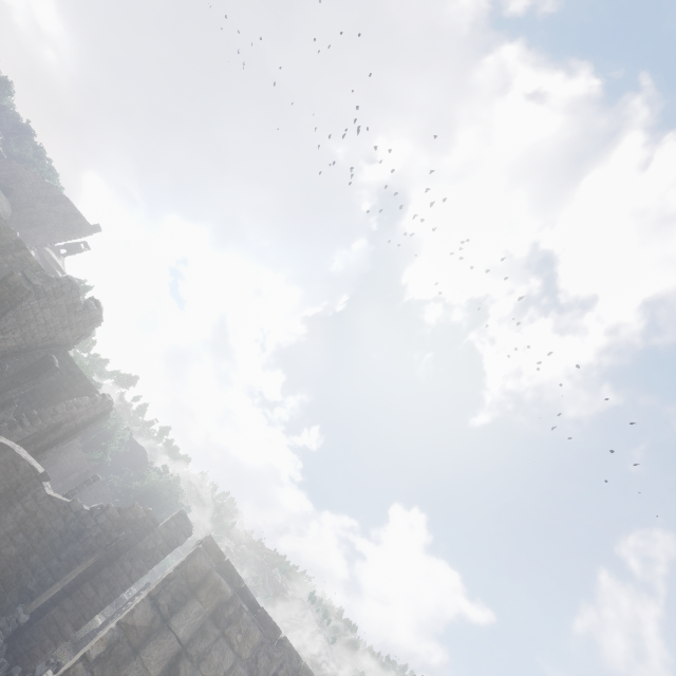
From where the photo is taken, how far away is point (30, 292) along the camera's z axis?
444 inches

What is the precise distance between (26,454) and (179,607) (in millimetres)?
13829

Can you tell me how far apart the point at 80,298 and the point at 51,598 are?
12.3 metres

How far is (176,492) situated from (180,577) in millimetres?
42189

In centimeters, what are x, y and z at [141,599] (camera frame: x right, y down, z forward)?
(-414, 549, 710)

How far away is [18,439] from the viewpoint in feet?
63.8

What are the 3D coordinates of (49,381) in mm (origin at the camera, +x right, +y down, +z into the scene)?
(-21207, 3218, 24812)

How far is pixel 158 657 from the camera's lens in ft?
21.5

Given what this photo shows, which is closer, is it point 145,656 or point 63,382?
point 145,656

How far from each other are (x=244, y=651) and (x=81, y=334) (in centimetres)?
1440

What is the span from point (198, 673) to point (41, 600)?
1011cm

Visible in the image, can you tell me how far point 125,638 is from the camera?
6680mm

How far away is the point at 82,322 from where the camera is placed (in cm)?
1477

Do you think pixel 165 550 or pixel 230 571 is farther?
pixel 165 550

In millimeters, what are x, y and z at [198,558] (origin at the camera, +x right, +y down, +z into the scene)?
(-3235, 5090, 7812)

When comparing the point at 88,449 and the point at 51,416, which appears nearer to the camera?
the point at 51,416

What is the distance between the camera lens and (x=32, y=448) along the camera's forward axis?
71.5 feet

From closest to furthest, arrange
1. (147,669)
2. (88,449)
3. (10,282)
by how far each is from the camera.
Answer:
(147,669), (10,282), (88,449)

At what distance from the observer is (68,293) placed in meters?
12.7

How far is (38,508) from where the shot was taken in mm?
14680

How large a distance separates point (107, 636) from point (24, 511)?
39.2ft

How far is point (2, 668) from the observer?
11.6m

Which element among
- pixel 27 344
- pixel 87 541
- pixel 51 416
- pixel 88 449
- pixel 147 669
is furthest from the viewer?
pixel 88 449
